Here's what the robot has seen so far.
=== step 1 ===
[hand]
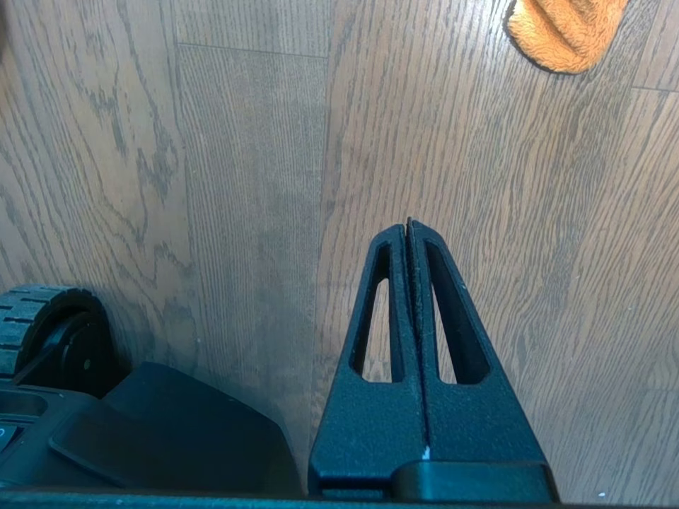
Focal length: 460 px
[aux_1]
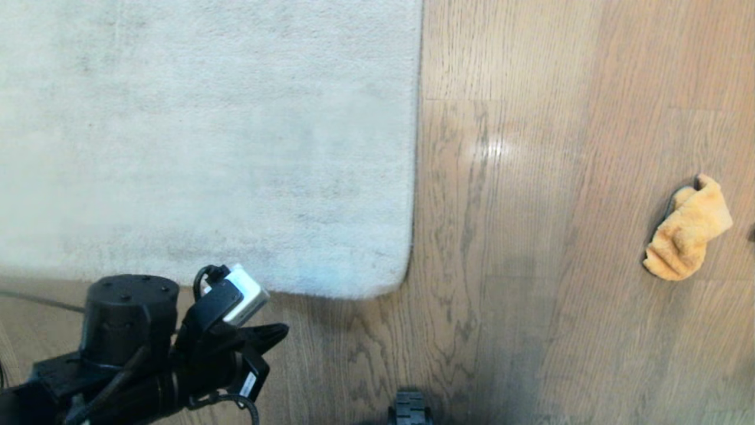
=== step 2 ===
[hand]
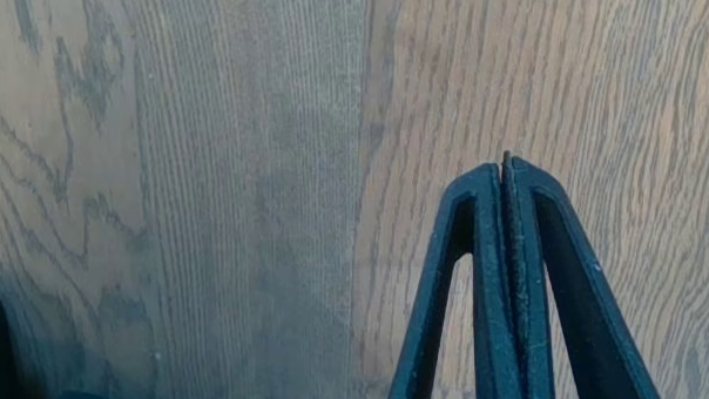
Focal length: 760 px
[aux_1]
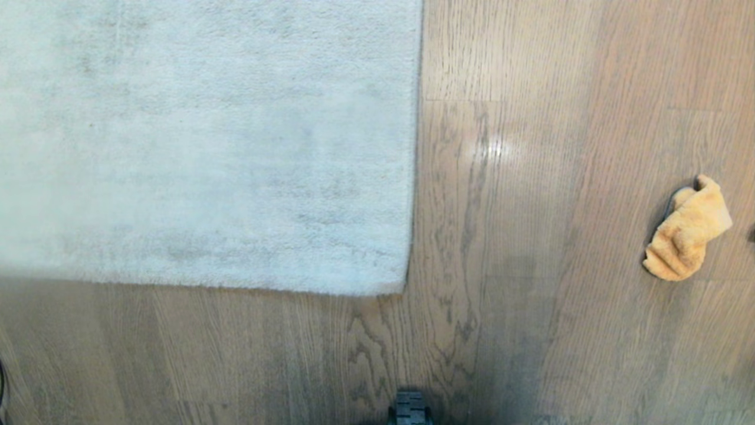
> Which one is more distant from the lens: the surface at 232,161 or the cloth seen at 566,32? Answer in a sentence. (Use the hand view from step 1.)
In terms of distance to the camera, between the surface at 232,161 and the cloth seen at 566,32 the larger belongs to the surface at 232,161.
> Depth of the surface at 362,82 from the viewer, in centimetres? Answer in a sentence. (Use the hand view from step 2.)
The estimated depth of the surface at 362,82 from the camera is 42.1cm.
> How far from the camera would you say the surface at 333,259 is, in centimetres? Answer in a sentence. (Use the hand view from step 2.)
The surface at 333,259 has a depth from the camera of 47.2cm.
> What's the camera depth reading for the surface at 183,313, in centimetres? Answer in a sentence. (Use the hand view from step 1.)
The depth of the surface at 183,313 is 50.6cm.
